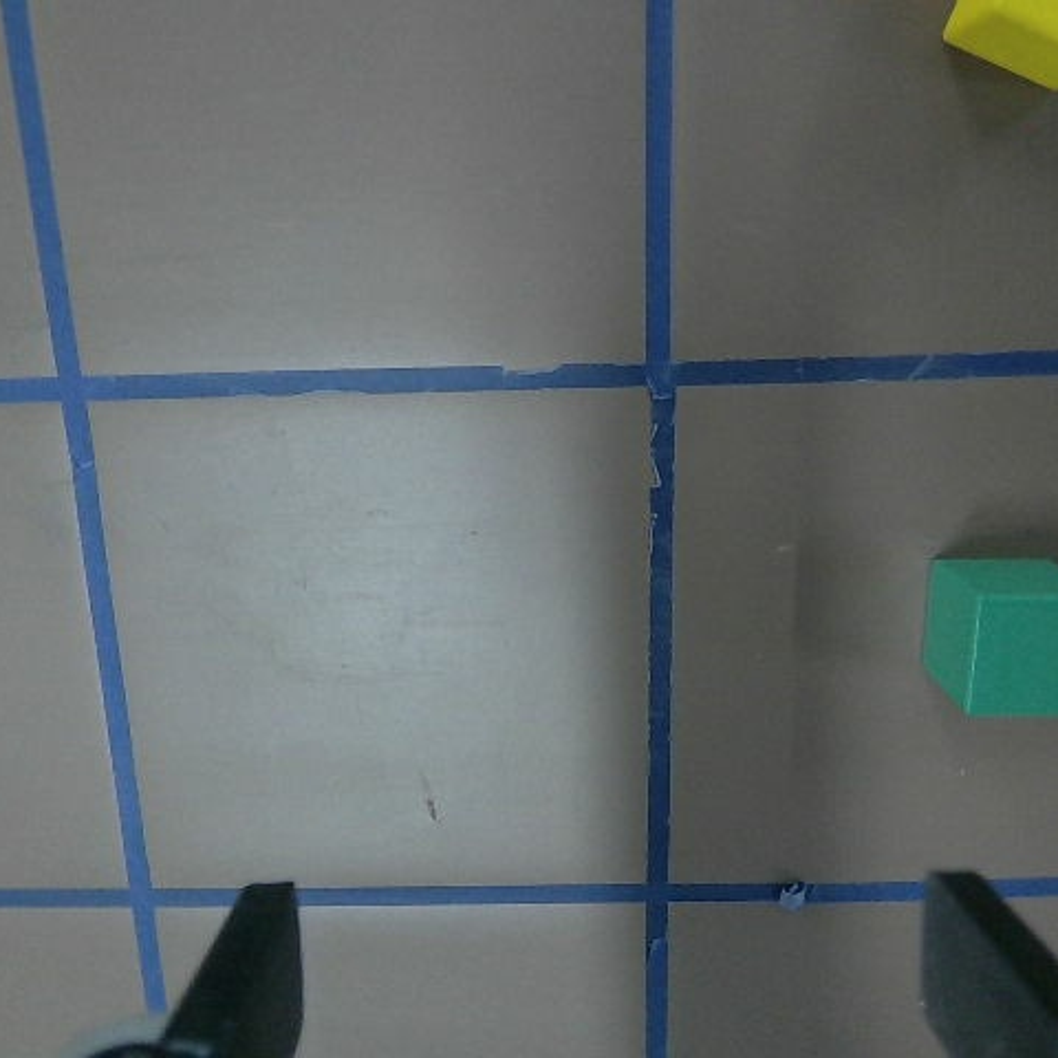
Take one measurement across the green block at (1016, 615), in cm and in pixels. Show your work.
Real span ≈ 6.3 cm
Edges: (1016, 560), (1016, 715)
Span in the image = 715 − 560 = 155 px
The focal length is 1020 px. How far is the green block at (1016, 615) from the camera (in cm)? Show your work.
Depth = focal length × real span ÷ span in the image = 1020 × 6.3 ÷ 155 = 41.5 cm
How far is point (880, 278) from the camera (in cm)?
40.0
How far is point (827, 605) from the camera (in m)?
0.435
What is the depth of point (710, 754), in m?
0.455
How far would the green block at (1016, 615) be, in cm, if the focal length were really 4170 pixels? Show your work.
Depth = focal length × real span ÷ span in the image = 4170 × 6.3 ÷ 155 = 169.5 cm
